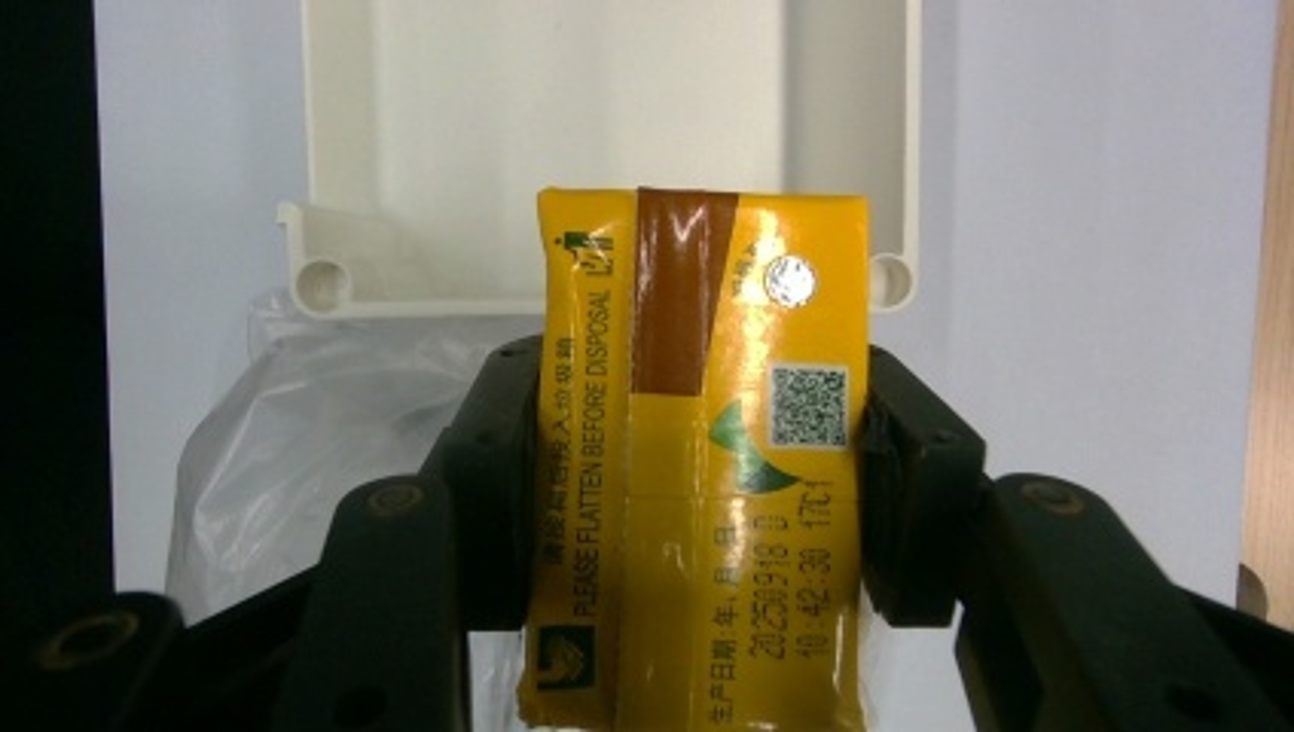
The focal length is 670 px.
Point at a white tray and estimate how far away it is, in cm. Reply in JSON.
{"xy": [483, 102], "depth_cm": 27.3}
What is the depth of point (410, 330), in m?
0.21
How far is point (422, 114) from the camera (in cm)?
27.2
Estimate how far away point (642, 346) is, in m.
0.08
